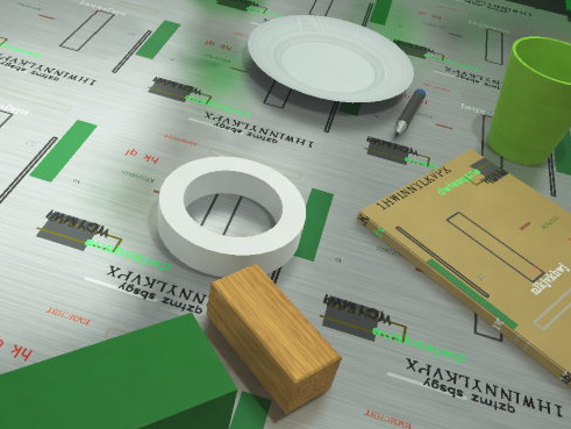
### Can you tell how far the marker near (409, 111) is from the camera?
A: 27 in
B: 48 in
A

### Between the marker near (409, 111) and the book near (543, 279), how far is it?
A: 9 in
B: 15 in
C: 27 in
A

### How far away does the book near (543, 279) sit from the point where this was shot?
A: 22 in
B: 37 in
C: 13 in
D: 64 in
A

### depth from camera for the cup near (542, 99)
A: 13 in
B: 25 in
B

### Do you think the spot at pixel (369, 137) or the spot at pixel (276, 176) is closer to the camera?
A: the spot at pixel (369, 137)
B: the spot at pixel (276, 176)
B

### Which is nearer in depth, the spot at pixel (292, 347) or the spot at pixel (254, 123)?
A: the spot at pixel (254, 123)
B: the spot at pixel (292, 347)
B

